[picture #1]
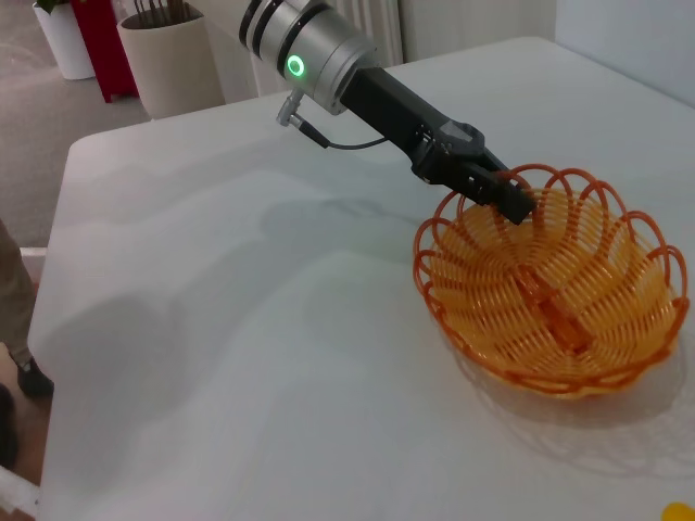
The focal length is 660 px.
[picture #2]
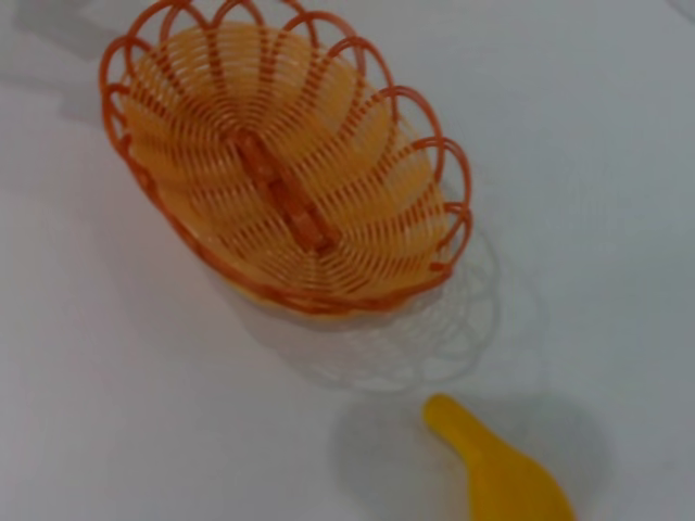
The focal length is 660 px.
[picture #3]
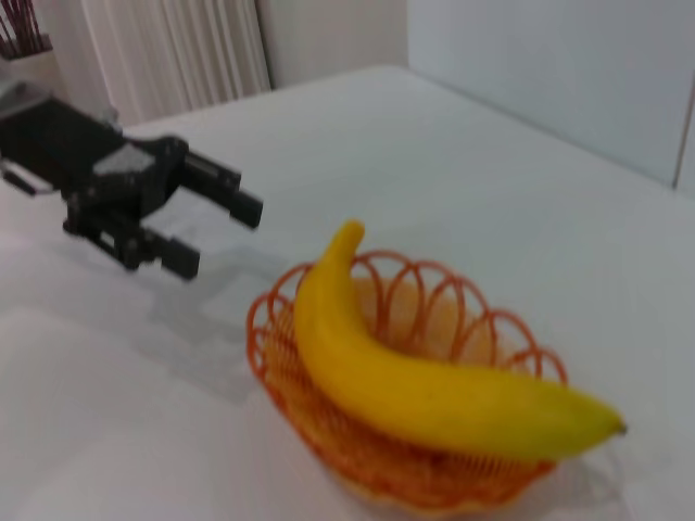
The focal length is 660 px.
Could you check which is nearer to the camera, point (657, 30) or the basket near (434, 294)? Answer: The basket near (434, 294), it seems.
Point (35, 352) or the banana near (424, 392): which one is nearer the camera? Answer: Going with the banana near (424, 392).
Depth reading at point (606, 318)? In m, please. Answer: Looks like 0.382 metres.
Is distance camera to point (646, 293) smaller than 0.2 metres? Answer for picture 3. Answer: no
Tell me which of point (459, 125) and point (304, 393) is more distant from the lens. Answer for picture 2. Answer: My answer is point (459, 125).
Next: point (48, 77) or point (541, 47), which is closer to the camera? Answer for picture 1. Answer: Point (541, 47) is closer.
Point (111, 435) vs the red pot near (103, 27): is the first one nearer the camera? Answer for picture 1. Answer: yes
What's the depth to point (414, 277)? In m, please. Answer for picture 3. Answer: 0.418 metres.
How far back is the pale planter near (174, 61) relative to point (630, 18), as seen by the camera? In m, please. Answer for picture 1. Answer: Around 1.309 metres, I think.
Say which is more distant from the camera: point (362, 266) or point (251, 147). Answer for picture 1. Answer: Looks like point (251, 147).
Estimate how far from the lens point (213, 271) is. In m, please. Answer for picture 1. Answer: Point (213, 271) sits about 0.498 metres away.
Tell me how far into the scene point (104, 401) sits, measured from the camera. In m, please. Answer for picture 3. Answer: Looks like 0.369 metres.
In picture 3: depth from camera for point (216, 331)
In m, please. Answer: Estimated at 0.410 metres.
